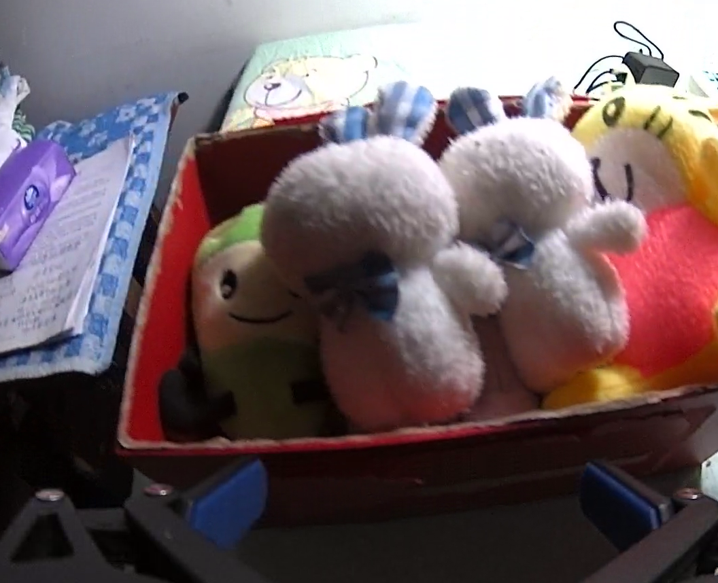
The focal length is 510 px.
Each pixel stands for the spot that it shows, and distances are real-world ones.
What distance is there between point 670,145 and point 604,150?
0.036 meters

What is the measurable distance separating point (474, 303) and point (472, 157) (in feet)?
0.212

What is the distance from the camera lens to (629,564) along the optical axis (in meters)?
0.061

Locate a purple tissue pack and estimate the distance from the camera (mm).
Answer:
(14, 202), 448 mm

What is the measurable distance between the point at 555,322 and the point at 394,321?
0.207 feet

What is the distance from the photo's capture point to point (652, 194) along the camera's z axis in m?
0.193

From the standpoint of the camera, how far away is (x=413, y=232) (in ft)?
0.597

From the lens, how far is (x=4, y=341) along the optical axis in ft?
1.293

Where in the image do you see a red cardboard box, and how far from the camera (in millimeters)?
[412, 456], 170 millimeters

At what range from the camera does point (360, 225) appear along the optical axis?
178 millimetres

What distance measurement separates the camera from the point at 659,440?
0.618ft

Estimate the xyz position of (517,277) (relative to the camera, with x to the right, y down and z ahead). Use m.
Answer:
(0.064, -0.006, 0.200)

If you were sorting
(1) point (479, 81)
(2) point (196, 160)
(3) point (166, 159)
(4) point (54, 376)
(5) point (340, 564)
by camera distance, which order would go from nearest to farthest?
(5) point (340, 564) → (2) point (196, 160) → (4) point (54, 376) → (1) point (479, 81) → (3) point (166, 159)

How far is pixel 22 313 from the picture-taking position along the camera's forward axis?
0.413 m

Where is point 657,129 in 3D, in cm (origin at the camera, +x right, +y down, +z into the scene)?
(13.0, -7.6, 19.0)

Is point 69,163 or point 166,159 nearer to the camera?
point 69,163

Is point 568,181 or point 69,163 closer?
point 568,181

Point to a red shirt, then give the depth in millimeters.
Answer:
(691, 290), 170 millimeters

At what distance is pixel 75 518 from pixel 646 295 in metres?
0.209

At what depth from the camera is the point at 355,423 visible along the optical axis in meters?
0.206
